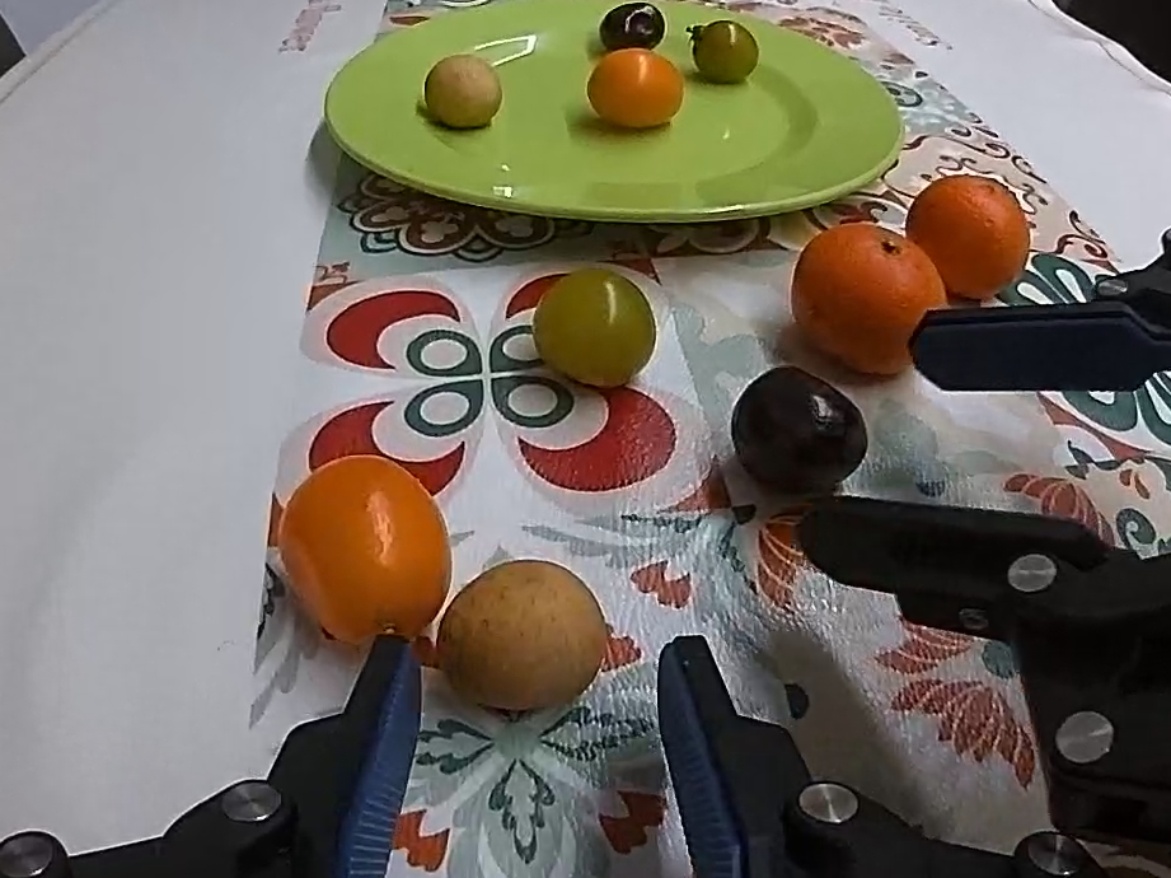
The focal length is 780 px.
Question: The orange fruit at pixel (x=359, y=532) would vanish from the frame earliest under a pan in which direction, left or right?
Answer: right

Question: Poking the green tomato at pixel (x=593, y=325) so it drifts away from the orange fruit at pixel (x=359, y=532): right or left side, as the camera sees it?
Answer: left

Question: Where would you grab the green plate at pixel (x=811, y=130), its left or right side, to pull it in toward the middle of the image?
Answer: left

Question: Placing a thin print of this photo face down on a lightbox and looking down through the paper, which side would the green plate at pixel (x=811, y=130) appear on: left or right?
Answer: left

